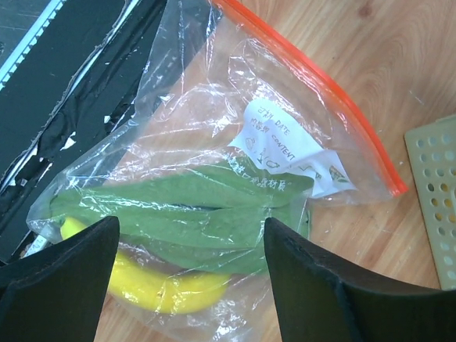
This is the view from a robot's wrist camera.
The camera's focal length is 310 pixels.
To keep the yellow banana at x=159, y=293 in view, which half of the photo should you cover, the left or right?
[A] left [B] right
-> B
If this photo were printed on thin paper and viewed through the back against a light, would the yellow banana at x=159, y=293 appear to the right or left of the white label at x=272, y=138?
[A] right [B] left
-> A
